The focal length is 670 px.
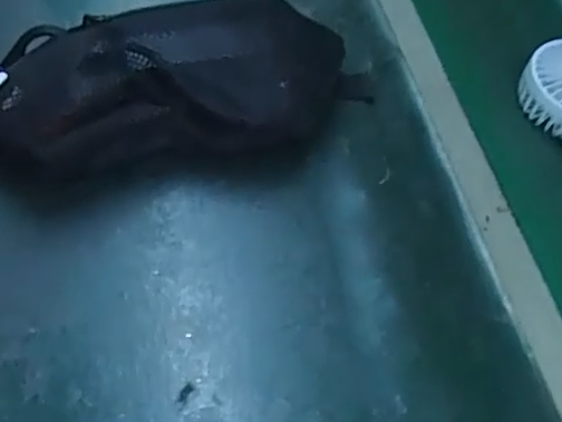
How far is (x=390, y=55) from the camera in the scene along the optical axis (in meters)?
0.592

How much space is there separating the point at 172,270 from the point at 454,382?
204 millimetres

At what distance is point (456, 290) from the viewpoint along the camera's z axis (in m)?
0.474

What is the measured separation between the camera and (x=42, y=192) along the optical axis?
475 millimetres

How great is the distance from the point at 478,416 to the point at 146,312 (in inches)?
8.91

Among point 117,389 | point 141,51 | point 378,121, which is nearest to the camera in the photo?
point 117,389

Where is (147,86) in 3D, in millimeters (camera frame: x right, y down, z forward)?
(-93, -87, 463)

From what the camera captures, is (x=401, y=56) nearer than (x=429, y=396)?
No

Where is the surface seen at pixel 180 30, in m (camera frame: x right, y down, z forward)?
(-0.076, -0.135, 0.495)

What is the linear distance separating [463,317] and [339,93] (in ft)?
0.663

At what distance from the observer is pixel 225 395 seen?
42.5cm

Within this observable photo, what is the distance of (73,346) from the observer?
1.424ft

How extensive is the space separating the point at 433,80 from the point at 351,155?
13.1cm

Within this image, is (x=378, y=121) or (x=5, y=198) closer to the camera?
(x=5, y=198)

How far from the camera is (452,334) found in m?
0.459

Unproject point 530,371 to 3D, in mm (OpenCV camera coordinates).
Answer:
(166, 106, 450)

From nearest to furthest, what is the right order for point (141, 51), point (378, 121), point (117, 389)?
point (117, 389)
point (141, 51)
point (378, 121)

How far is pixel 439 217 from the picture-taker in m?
0.502

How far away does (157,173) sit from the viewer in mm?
490

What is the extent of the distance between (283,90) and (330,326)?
0.178m

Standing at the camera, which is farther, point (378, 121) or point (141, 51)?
point (378, 121)

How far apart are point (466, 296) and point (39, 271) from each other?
0.298 meters

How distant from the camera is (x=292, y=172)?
0.507 meters
